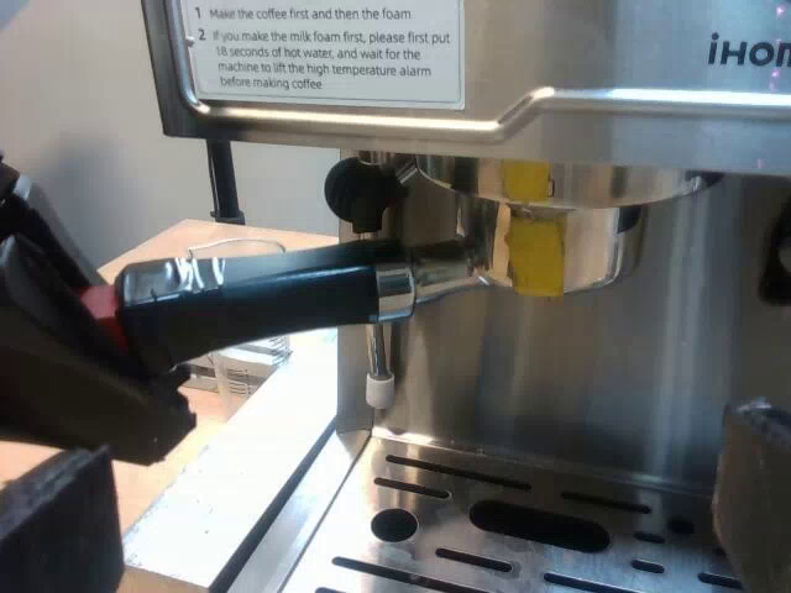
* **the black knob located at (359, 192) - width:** 27 millimetres
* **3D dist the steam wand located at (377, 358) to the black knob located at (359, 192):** 79 millimetres
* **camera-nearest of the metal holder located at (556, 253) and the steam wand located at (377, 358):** the metal holder
